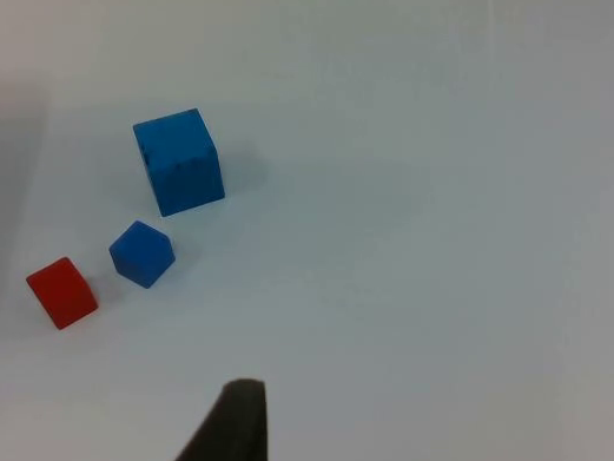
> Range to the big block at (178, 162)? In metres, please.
0.488 m.
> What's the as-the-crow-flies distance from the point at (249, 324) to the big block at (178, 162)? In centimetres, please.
12.2 cm.
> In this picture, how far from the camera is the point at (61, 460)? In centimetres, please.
40.5 cm.
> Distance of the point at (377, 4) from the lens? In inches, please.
27.2 in.
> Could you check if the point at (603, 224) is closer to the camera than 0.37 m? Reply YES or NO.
NO.
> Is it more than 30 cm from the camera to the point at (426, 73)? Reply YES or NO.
YES.
